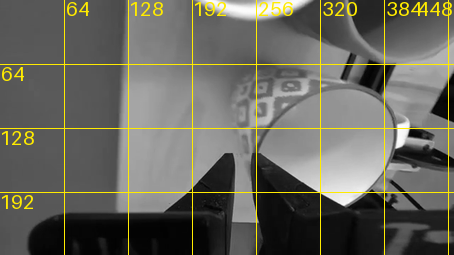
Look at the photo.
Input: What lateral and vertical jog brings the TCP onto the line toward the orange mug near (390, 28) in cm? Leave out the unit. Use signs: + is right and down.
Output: [10, -6]
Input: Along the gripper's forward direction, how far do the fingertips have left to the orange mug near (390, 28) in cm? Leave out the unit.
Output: 7
